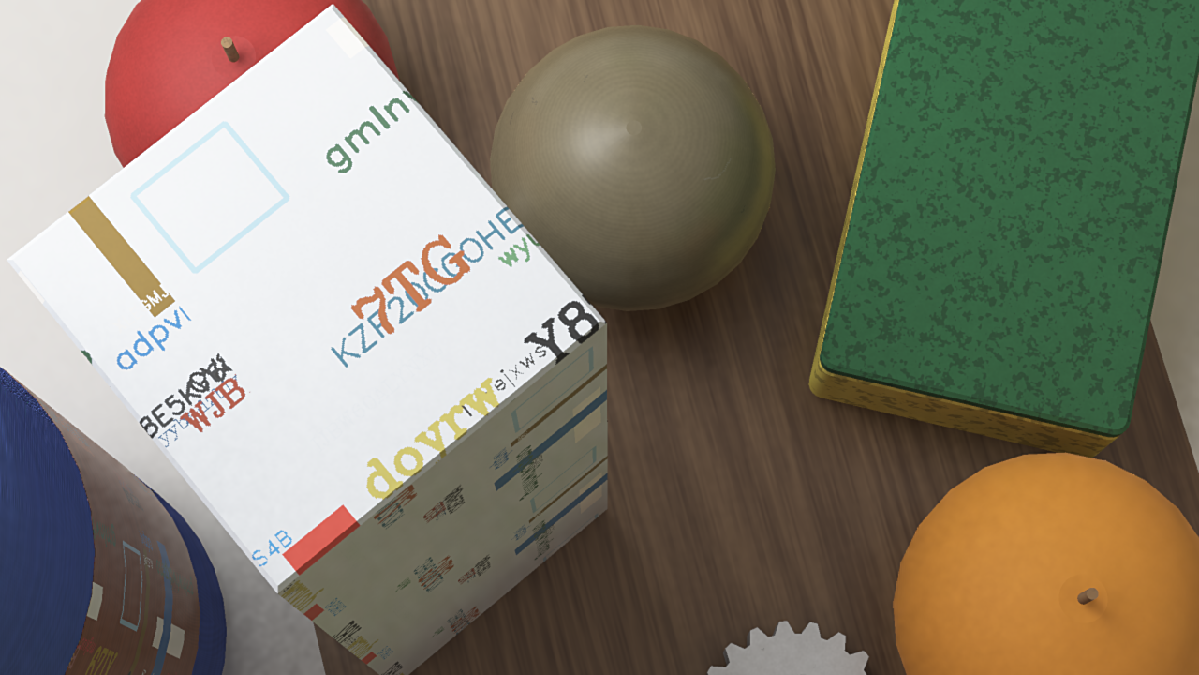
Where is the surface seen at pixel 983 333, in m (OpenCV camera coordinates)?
(0.088, -0.001, 0.565)

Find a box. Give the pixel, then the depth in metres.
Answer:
[342,346], 0.386 metres

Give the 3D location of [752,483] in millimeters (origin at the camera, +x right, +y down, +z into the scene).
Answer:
(37, 35, 596)

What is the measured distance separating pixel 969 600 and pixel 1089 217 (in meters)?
0.099

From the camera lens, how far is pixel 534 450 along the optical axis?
1.446 feet

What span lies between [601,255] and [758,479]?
78mm

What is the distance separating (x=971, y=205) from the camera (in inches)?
22.48

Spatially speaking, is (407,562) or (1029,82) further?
(1029,82)

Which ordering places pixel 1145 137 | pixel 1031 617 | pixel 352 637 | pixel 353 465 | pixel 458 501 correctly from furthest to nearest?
pixel 1145 137 → pixel 1031 617 → pixel 352 637 → pixel 458 501 → pixel 353 465

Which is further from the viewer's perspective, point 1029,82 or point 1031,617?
point 1029,82

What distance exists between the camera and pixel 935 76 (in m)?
0.578

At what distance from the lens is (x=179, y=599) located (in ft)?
1.719

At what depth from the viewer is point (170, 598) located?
1.685 feet

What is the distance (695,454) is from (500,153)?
0.296 feet

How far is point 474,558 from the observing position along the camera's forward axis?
501mm

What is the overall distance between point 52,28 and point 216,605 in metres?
0.154

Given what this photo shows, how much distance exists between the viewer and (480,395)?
15.12 inches

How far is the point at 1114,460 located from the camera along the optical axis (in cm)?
59.7
